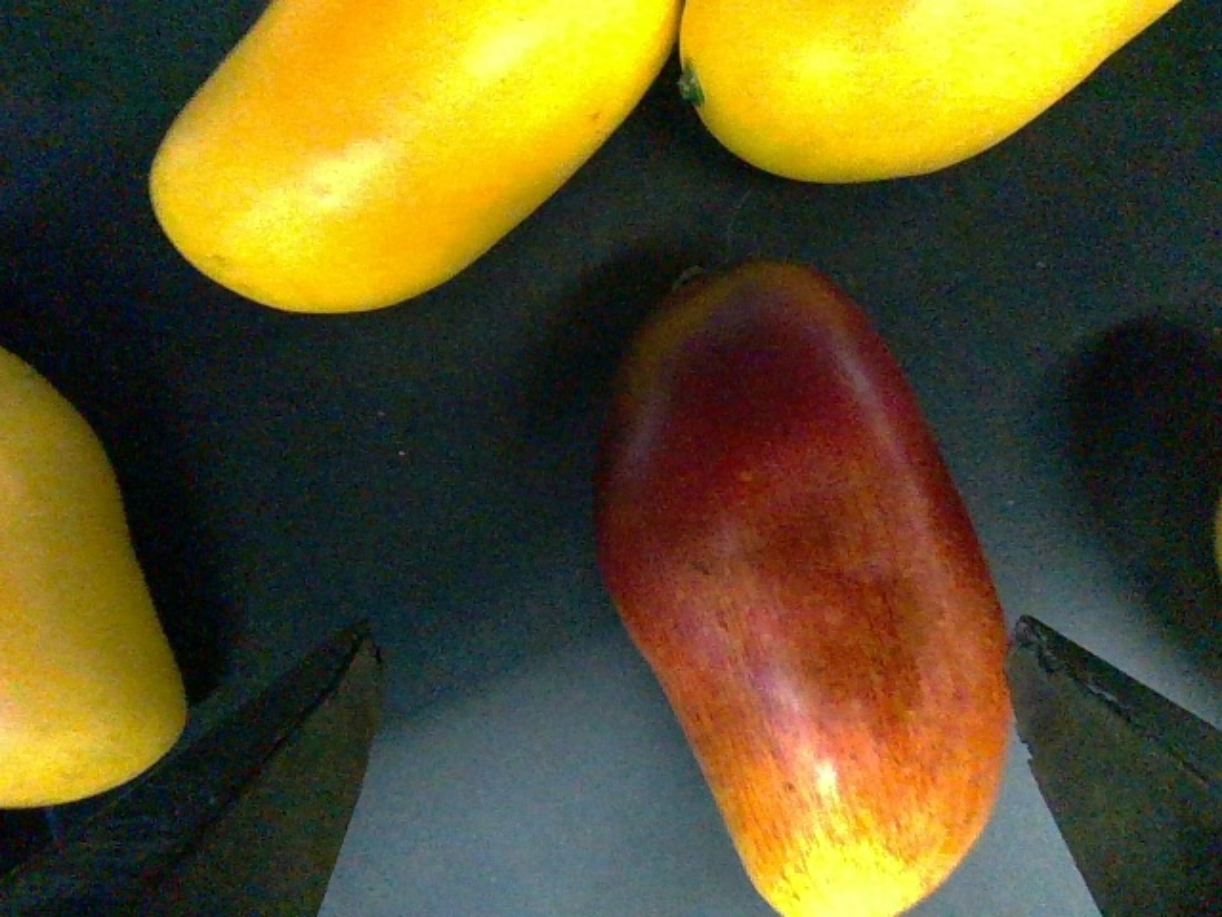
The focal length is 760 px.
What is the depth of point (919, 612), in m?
0.116
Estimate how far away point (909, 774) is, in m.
0.114
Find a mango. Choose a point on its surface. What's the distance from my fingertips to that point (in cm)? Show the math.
Where the fingertips would meet: pixel (672, 638), depth ≈ 10.0 cm
Mango: pixel (791, 558), depth ≈ 11.8 cm
Ahead = object depth - fingertip depth = 11.8 - 10.0 = 1.8 cm
Right of the fingertips ≈ 2.0 cm
Down from the fingertips ≈ -0.8 cm
Straight-line distance = sqrt(ahead^2 + right^2 + down^2) = sqrt(1.8^2 + 2.0^2 + (-0.8)^2) = 2.8 cm
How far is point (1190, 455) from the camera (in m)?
0.157
